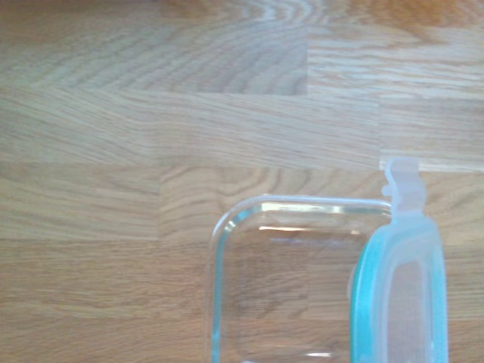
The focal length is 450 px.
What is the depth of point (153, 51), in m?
0.311
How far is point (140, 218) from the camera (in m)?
0.303
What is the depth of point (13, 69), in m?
0.305
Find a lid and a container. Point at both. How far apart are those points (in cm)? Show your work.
Lid: pixel (398, 305), depth ≈ 31.1 cm
Container: pixel (316, 279), depth ≈ 30.7 cm
Difference in the image plane ≈ 5.9 cm
Depth difference = 31.1 - 30.7 = 0.4 cm
Total distance = √(difference in the image plane² + depth difference²) = √(5.9² + 0.4²) = 5.9 cm
